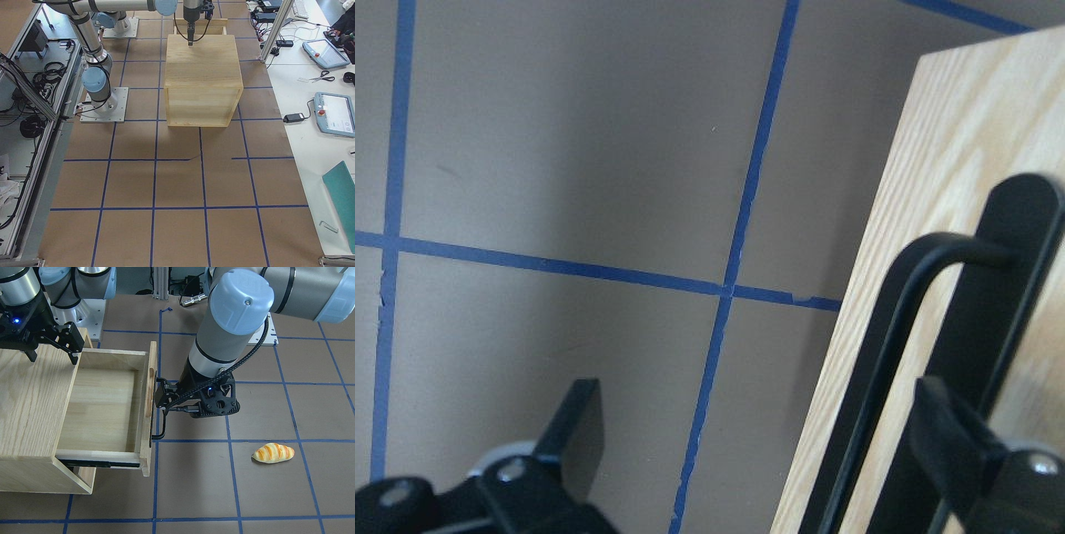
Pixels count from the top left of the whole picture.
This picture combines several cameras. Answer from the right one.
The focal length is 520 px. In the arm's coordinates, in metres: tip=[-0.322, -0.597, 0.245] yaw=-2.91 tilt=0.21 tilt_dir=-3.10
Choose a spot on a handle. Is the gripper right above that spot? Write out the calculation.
Handle: pixel (887, 334)
Where the gripper would land: (675, 240)
Offset right in the picture ≈ 0.034 m
Offset up in the picture ≈ 0.022 m, after correcting for the viewing angle (in raw pixels, the point is below the landing spot)
Picture right, in the arm's axes = (cos(yaw), sin(yaw)) = (cos(-2.91), sin(-2.91)) = (-0.973, -0.230)
Picture up, in the arm's axes = (-sin(yaw), cos(yaw)) = (0.230, -0.973)
Move = offset right × picture right + offset up × picture up = 0.034 × (-0.973, -0.230) + 0.022 × (0.230, -0.973) = (-0.028, -0.029) m
Target = tip + move = (-0.322, -0.597) + (-0.028, -0.029) = (-0.350, -0.626) m
Distance to move = √((-0.028)² + (-0.029)²) = 0.040 m
Lined up (within 0.02 m)? 0.040 ≥ 0.02, so no
